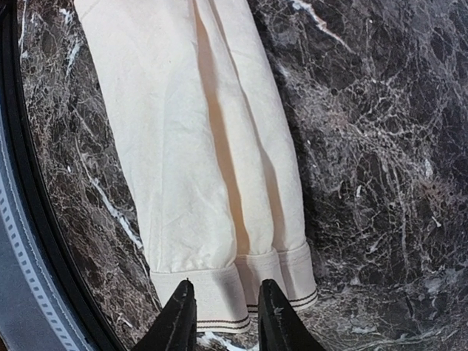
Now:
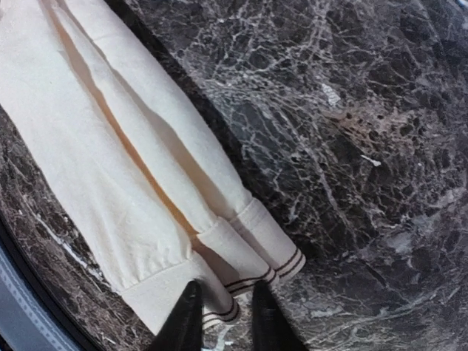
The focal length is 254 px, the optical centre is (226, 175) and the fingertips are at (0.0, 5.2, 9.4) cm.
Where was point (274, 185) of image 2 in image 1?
[370, 222]
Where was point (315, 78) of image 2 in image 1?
[423, 153]
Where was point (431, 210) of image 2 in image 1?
[459, 267]
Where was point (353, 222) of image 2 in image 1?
[410, 262]
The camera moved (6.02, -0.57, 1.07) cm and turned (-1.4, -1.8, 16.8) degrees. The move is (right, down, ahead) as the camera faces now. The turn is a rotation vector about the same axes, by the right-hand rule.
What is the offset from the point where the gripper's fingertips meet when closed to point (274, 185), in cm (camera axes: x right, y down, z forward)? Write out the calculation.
Match in image 1: (370, 222)
Lens distortion: too large to triangulate
Depth ≈ 9.8 cm
Right of the camera = (x − centre x) × depth ÷ focal length = (274 − 226) × 9.8 ÷ 254 = 1.9 cm
Down from the camera = (y − centre y) × depth ÷ focal length = (185 − 175) × 9.8 ÷ 254 = 0.4 cm
Offset = (right, down, depth) − fingertips = (1.9, 0.4, 9.8) − (0.0, 5.2, 9.4) = (1.9, -4.8, 0.4) cm
Between the fingers? no
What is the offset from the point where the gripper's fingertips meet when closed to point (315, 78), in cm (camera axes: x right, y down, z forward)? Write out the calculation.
Match in image 1: (423, 153)
Lens distortion: too large to triangulate
Depth ≈ 8.4 cm
Right of the camera ≈ 3.3 cm
Down from the camera ≈ -3.5 cm
Offset = (right, down, depth) − fingertips = (3.3, -3.5, 8.4) − (0.0, 5.2, 9.4) = (3.3, -8.7, -1.0) cm
Between the fingers? no
